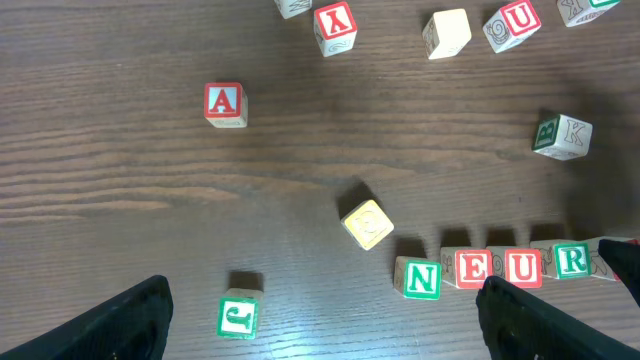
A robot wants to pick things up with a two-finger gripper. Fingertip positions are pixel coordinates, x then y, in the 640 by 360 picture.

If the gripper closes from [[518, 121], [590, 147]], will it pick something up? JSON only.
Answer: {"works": true}

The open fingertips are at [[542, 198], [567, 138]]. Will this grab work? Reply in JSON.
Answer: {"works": false, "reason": "finger_hits_object"}

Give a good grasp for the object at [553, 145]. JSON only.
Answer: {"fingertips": [[538, 176], [563, 105]]}

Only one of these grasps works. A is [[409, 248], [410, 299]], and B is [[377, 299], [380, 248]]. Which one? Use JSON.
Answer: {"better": "A", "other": "misses"}

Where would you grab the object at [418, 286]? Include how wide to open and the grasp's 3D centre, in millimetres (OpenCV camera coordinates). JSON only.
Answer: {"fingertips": [[409, 303], [416, 245]], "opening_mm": 49, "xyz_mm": [78, 81, 280]}

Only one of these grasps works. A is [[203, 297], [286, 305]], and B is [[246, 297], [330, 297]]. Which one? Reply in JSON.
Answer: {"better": "A", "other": "finger_hits_object"}

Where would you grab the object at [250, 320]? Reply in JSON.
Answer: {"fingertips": [[212, 307], [274, 310]]}

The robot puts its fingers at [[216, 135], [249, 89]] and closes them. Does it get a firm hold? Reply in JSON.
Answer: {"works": true}

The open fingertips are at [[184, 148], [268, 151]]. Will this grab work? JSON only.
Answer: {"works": false, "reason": "misses"}

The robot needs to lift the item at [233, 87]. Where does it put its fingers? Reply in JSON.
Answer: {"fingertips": [[200, 111], [260, 110]]}

